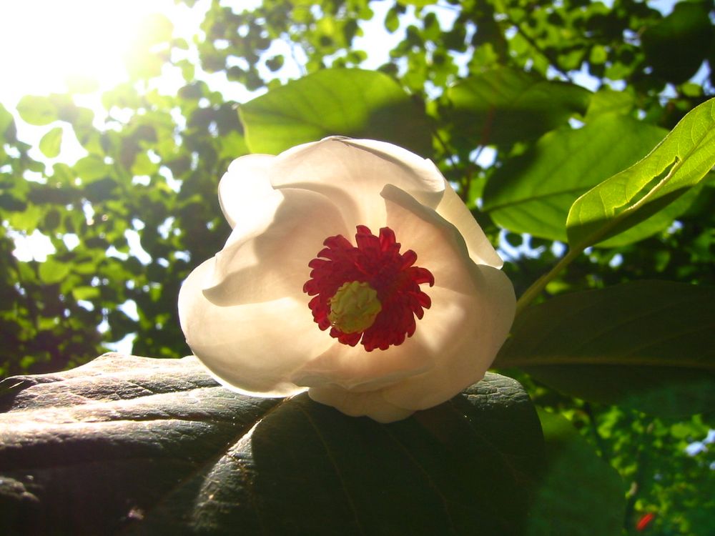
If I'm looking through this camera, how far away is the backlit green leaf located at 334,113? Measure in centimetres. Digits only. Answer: 28.4
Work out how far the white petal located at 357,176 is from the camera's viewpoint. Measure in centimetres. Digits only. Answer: 21.2
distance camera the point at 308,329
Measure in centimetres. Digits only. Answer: 22.1
